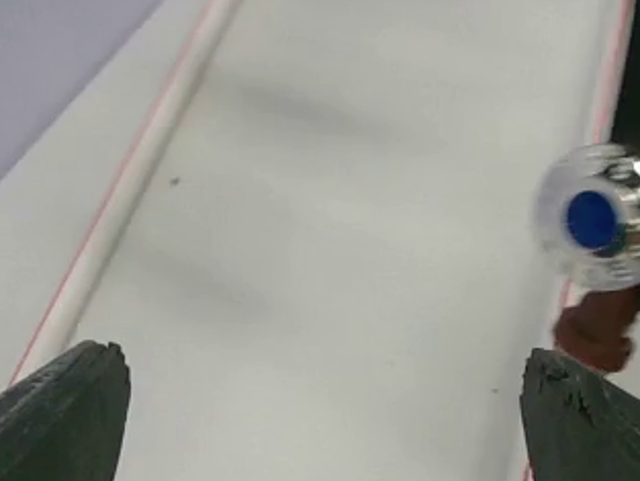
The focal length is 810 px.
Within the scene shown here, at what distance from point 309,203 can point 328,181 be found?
0.94 inches

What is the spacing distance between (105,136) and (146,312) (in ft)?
0.669

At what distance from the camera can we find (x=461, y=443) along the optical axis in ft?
1.595

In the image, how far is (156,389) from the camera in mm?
576

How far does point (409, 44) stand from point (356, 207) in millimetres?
168

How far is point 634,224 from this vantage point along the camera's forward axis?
0.646 feet

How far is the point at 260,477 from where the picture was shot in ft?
1.691

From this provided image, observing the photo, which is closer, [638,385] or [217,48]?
[638,385]

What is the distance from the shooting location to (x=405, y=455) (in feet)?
1.617

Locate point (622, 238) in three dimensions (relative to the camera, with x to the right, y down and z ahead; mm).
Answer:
(75, 0, 197)

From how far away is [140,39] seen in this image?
0.802m

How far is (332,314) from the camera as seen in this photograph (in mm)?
564

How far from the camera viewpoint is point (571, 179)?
206 millimetres

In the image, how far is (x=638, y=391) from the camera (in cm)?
46.9

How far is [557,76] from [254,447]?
0.356 metres

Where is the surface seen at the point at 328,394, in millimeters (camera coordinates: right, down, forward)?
(6, 102, 532)

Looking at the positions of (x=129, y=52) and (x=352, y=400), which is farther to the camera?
(x=129, y=52)

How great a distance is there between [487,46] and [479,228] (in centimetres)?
17.6

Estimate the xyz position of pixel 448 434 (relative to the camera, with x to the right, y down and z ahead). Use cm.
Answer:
(8.0, 12.0, 49.2)

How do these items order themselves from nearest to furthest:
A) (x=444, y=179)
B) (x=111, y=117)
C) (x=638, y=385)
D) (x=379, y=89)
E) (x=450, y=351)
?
(x=638, y=385) < (x=450, y=351) < (x=444, y=179) < (x=379, y=89) < (x=111, y=117)

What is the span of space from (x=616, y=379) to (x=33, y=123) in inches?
23.11

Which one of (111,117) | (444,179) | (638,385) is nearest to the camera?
(638,385)
